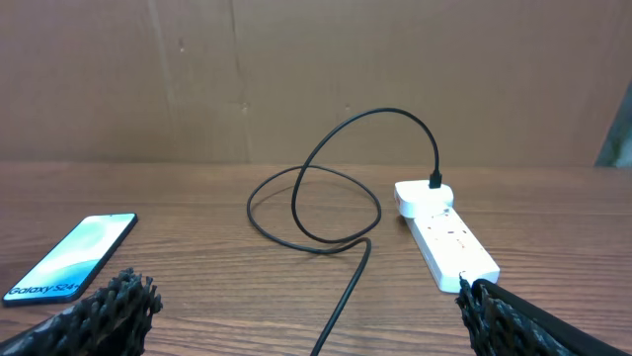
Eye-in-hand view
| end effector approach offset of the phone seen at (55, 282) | 19.3 cm |
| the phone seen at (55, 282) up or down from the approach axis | Down |
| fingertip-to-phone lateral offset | Left by 28.1 cm |
